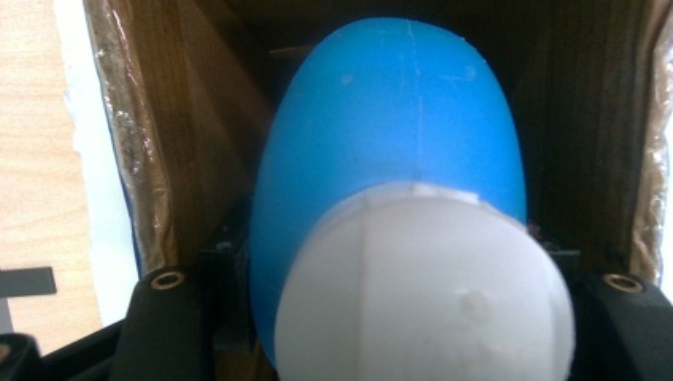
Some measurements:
[INFO] the spot at pixel (x=162, y=78) camera distance: 0.068 m
[INFO] the spot at pixel (x=49, y=45) depth from viewpoint: 0.229 m
[INFO] depth to the spot at pixel (x=86, y=121): 0.226 m
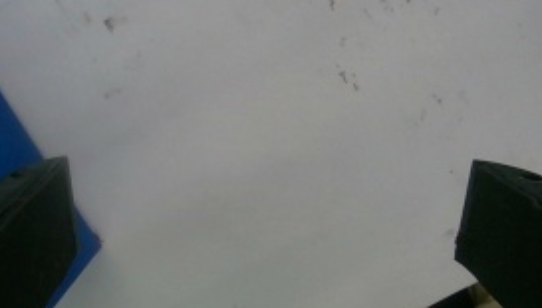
[INFO] the spot at pixel (x=483, y=88) camera distance: 0.279 m
[INFO] the spot at pixel (x=96, y=0) depth from viewpoint: 0.246 m
[INFO] depth to the spot at pixel (x=92, y=22): 0.248 m
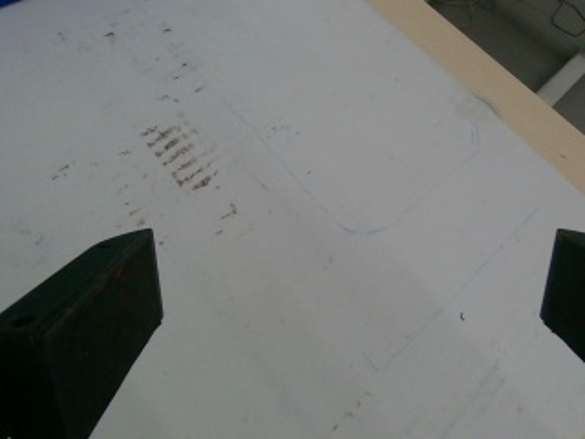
[INFO] the stained sheet located at (x=291, y=227) camera distance: 0.307 m
[INFO] the spot at pixel (x=121, y=156) depth from viewpoint: 0.319 m
[INFO] depth to the spot at pixel (x=174, y=372): 0.258 m
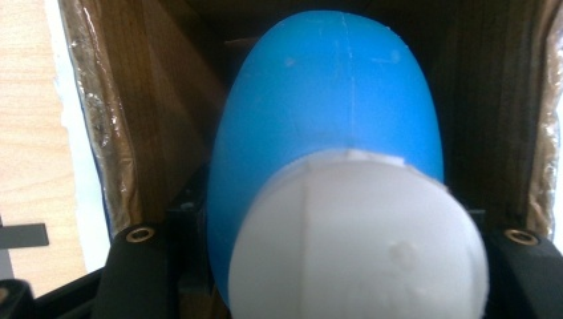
[INFO] the spot at pixel (x=502, y=209) camera distance: 0.067 m
[INFO] the spot at pixel (x=491, y=51) depth from viewpoint: 0.072 m
[INFO] depth to the spot at pixel (x=117, y=194): 0.062 m
